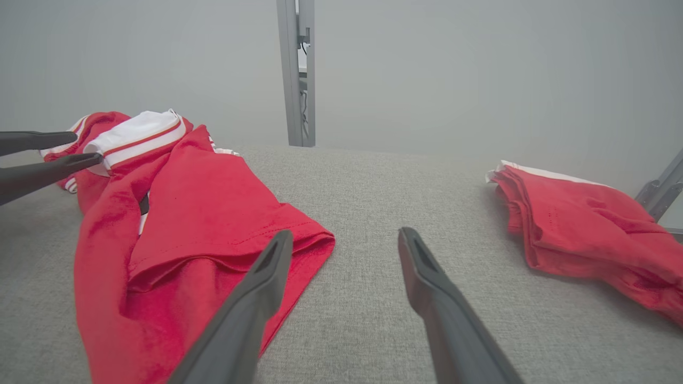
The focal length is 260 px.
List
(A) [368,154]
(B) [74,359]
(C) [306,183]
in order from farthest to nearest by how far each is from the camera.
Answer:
(A) [368,154], (C) [306,183], (B) [74,359]

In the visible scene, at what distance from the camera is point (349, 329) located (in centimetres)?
15.4

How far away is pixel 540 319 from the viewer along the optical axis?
16.4 cm

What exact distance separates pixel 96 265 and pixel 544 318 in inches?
11.21

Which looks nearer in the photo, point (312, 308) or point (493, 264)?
point (312, 308)

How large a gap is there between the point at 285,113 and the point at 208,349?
644mm

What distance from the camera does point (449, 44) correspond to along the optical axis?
1.782 feet

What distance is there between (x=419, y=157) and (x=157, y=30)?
0.627 metres

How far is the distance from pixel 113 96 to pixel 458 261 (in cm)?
85.3

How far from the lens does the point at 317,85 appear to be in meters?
0.618

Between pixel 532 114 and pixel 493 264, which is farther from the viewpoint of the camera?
pixel 532 114

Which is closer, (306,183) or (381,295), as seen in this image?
(381,295)

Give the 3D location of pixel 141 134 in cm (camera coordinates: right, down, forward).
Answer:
(-19.6, -5.9, 25.7)

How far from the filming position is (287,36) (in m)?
0.561

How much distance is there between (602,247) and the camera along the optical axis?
0.169 metres

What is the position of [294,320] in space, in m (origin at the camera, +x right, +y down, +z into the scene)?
(-0.027, 0.076, 0.158)

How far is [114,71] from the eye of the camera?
24.21 inches

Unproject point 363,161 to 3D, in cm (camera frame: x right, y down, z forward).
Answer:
(3.2, -4.3, 35.9)

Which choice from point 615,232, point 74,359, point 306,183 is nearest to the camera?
point 74,359

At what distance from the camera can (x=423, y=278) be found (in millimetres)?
78

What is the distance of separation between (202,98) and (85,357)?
2.068 feet

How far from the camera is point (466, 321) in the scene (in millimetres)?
64

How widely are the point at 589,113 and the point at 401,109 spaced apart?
43.0 centimetres
